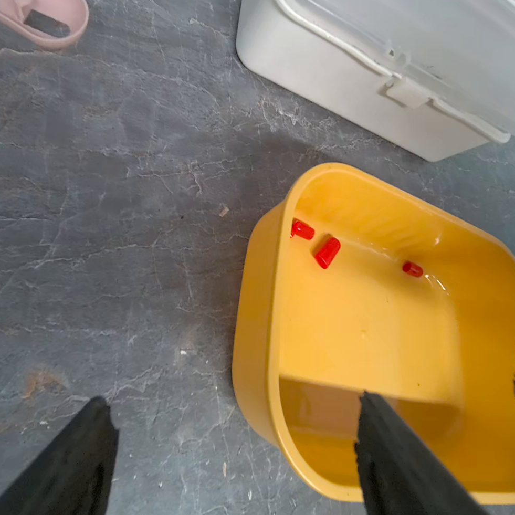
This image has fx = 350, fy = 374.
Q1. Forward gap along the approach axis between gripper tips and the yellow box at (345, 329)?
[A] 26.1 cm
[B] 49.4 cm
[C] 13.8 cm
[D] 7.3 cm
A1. C

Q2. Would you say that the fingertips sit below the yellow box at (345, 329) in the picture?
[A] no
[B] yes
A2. B

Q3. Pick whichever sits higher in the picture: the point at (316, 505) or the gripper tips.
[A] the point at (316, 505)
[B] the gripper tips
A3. B

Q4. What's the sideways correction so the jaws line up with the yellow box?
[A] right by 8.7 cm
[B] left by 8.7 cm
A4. A

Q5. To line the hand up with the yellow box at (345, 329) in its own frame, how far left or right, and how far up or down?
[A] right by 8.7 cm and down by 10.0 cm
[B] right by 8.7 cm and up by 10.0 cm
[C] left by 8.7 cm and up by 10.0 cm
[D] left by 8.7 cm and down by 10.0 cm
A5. A

